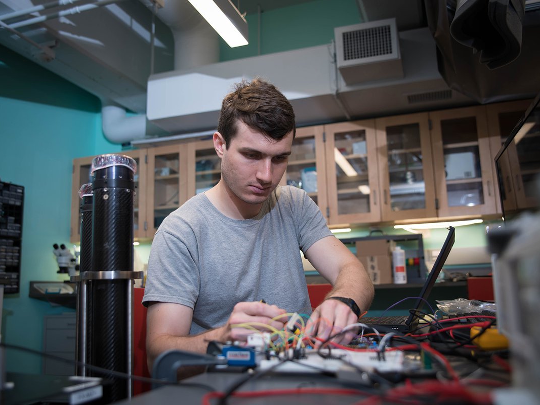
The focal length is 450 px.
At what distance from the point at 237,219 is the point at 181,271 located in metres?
0.29

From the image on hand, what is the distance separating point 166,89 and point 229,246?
2.53 m

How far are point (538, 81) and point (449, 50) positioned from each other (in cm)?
40

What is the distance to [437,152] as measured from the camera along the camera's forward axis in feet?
10.5

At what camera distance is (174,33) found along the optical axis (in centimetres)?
384

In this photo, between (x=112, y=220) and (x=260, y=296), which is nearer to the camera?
(x=112, y=220)

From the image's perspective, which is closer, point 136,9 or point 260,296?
point 260,296

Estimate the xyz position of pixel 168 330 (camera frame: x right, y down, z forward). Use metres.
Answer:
(-0.24, 0.31, 1.07)

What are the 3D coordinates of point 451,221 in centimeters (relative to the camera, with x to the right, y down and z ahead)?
(133, 14, 330)

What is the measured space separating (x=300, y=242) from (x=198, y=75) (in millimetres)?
2365

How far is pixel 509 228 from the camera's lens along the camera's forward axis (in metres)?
0.43

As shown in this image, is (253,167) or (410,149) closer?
(253,167)

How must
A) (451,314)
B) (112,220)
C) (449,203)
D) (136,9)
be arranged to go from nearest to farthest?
(112,220)
(451,314)
(449,203)
(136,9)

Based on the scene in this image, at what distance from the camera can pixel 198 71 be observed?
11.6 ft

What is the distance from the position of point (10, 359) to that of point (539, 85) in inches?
148

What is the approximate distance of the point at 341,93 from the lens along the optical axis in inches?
122

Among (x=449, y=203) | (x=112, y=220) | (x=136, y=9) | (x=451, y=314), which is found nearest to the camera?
(x=112, y=220)

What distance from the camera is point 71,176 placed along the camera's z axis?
13.7 feet

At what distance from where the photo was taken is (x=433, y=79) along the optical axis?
2.88 meters

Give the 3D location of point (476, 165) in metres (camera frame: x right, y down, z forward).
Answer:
(1.45, -0.26, 3.13)

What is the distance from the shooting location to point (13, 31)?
2867 millimetres

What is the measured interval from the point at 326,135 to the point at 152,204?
1.59m

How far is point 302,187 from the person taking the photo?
11.5 ft
